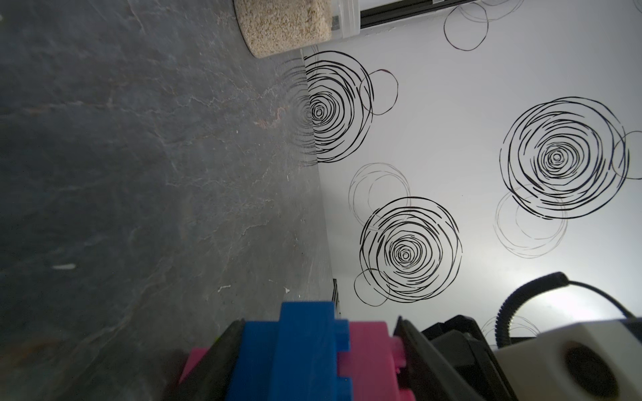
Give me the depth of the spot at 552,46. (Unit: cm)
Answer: 59.5
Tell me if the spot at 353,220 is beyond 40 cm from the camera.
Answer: yes
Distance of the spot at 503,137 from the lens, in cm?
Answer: 63.2
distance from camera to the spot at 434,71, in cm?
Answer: 64.3
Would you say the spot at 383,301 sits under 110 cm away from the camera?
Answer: yes
